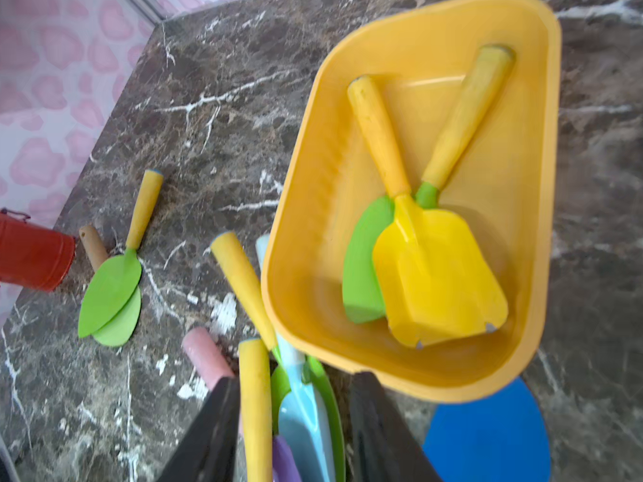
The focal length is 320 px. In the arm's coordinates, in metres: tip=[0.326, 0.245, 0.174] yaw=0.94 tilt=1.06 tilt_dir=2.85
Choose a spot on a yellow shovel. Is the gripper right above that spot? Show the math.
Yellow shovel: at (444, 297)
Spot straight below the gripper: (412, 401)
Gap right in the picture: about 0.035 m
Gap up in the picture: about 0.055 m
Picture right, in the arm's axes = (cos(yaw), sin(yaw)) = (cos(0.94), sin(0.94)) = (0.590, 0.808)
Picture up, in the arm's axes = (-sin(yaw), cos(yaw)) = (-0.808, 0.590)
Move = gap right * picture right + gap up * picture up = 0.035 * (0.590, 0.808) + 0.055 * (-0.808, 0.590) = (-0.024, 0.061) m
New position = tip + move = (0.326, 0.245) + (-0.024, 0.061) = (0.302, 0.306) m
Length of the move = sqrt((-0.024)^2 + 0.061^2) = 0.066 m
Lined up (within 0.02 m)? 0.066 >= 0.02, so no
